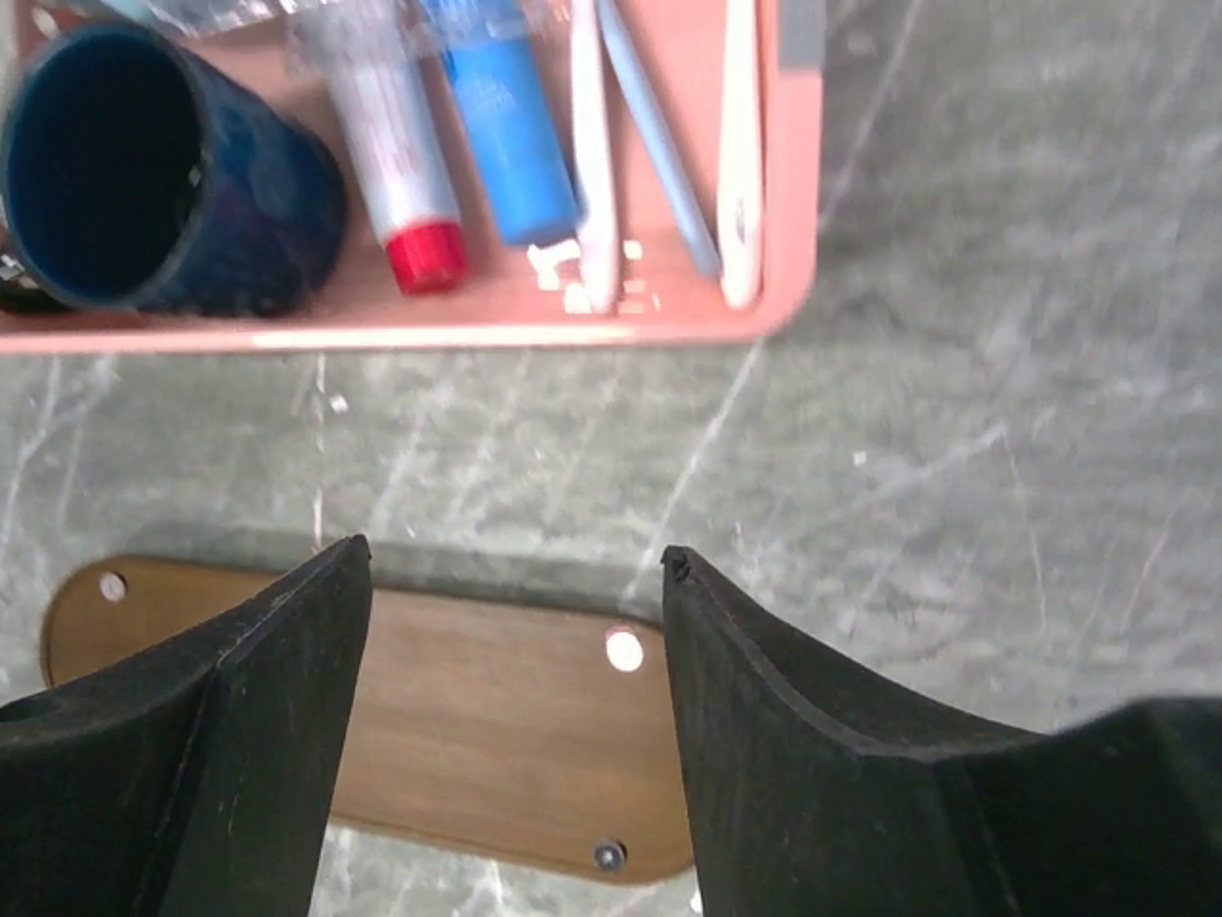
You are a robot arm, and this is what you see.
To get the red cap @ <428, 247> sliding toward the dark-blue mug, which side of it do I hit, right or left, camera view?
right
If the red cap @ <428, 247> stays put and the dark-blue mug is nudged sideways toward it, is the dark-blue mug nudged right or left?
right
